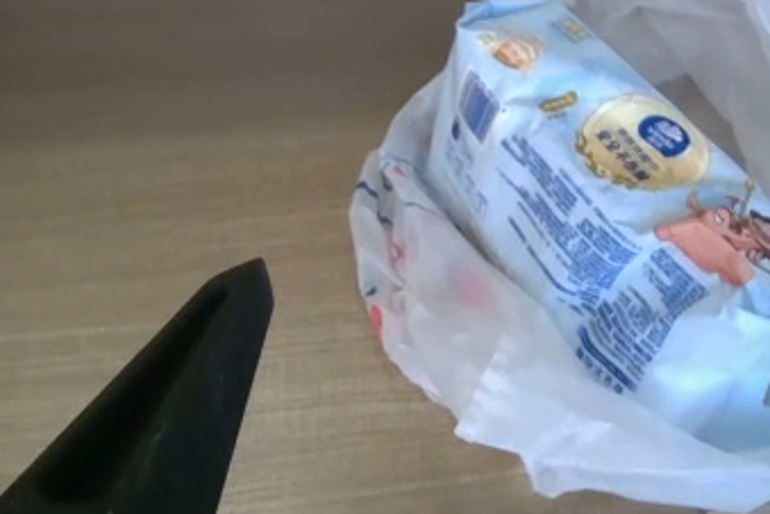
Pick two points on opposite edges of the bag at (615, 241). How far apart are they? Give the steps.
Actual size: about 25.0 cm
Opposite edges: (519, 3), (724, 509)
Apparent size = sqrt((724 - 519)^2 + (509 - 3)^2) = 546 px
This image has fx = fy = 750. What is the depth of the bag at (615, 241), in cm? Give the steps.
Depth = focal length * actual size / apparent size = 750 * 25.0 / 546 = 34.3 cm
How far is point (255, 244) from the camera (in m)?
0.406
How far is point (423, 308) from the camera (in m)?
0.346
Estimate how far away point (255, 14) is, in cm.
50.4
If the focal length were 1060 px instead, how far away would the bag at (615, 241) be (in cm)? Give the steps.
Depth = focal length * actual size / apparent size = 1060 * 25.0 / 546 = 48.5 cm
